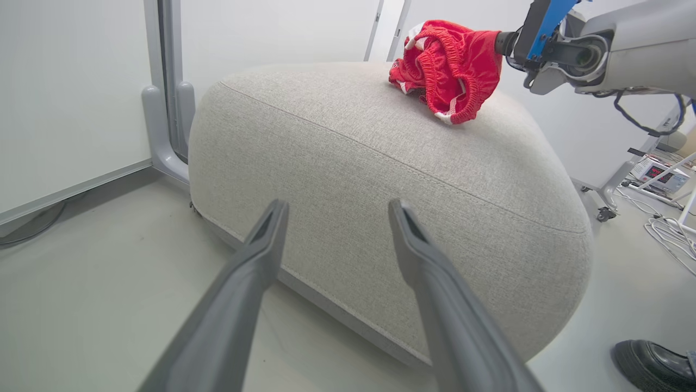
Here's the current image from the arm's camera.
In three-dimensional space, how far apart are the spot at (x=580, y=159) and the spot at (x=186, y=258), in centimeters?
158.8cm.

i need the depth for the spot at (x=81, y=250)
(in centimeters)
45.7cm.

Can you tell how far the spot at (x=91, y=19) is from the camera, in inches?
15.4in.

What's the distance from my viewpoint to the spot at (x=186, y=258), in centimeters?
49.8cm.

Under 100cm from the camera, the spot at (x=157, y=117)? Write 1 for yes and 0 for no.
1

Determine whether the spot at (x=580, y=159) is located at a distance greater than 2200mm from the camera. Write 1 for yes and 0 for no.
0

